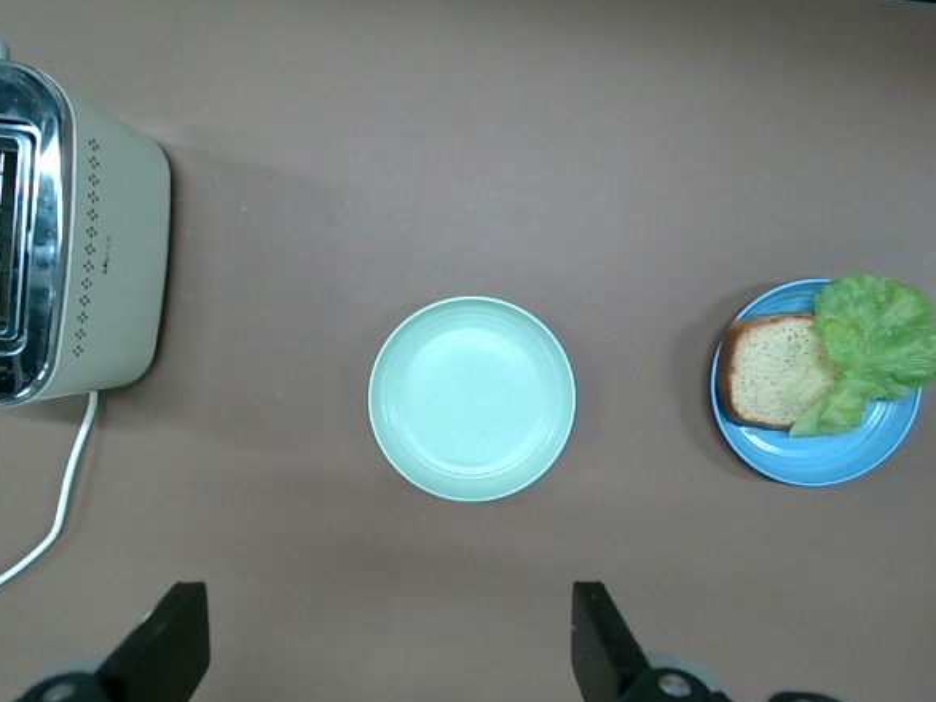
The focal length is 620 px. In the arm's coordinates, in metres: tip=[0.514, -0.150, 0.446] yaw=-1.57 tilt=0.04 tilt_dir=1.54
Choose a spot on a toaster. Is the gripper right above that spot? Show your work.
Toaster: pixel (48, 313)
Going straight down, the gripper lands at: (441, 383)
Gap right in the picture: about -0.279 m
Gap up in the picture: about 0.078 m
Picture right, in the arm's axes = (cos(yaw), sin(yaw)) = (cos(-1.57), sin(-1.57)) = (0.001, -1.000)
Picture up, in the arm's axes = (-sin(yaw), cos(yaw)) = (1.000, 0.001)
Move = gap right * picture right + gap up * picture up = -0.279 * (0.001, -1.000) + 0.078 * (1.000, 0.001) = (0.078, 0.279) m
Target = tip + move = (0.514, -0.150) + (0.078, 0.279) = (0.592, 0.129) m
Distance to move = sqrt(0.078^2 + 0.279^2) = 0.290 m
Lined up (within 0.02 m)? 0.290 >= 0.02, so no
